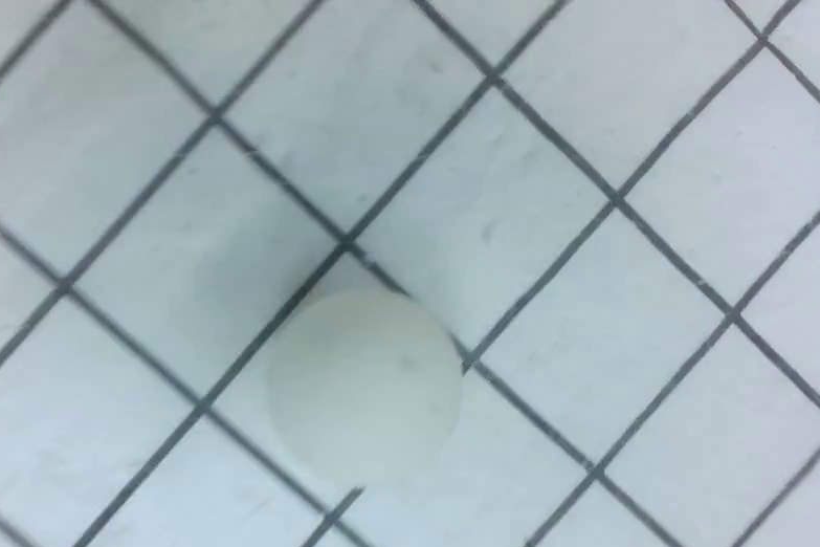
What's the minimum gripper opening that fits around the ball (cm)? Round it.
4
